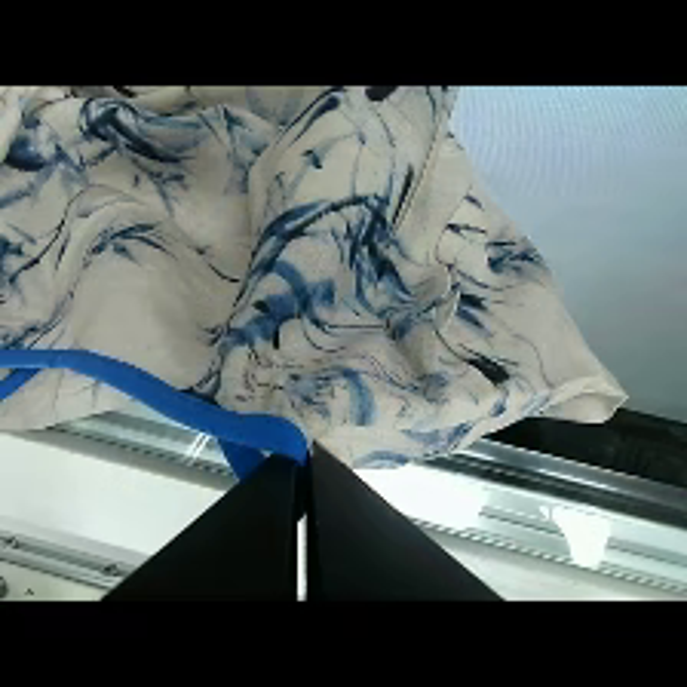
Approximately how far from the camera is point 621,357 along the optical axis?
1.241 feet

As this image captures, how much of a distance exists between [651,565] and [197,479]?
27.7 centimetres

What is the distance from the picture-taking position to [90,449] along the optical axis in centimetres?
46.2

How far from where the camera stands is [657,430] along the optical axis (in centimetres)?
38.8

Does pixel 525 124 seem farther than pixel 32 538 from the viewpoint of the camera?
No

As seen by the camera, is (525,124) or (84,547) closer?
(525,124)

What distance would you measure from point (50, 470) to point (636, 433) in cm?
36.3

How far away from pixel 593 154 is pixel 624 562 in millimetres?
233

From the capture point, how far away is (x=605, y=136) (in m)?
0.341

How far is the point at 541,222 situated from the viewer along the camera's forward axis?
0.361 meters

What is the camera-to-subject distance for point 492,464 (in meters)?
0.414

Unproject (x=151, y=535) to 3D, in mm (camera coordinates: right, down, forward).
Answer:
(-98, 103, 473)

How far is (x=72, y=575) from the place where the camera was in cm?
48.0

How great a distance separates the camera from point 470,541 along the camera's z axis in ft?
1.409

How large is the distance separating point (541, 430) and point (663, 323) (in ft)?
0.278

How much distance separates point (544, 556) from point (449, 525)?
0.058 meters

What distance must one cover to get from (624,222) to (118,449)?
12.80 inches

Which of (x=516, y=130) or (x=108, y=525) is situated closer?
(x=516, y=130)

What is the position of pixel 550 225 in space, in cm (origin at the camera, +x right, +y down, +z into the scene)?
(12.9, -8.0, 36.1)

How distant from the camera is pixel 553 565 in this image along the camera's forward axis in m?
0.418

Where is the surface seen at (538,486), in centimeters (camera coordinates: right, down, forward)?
(14.1, 6.1, 41.2)
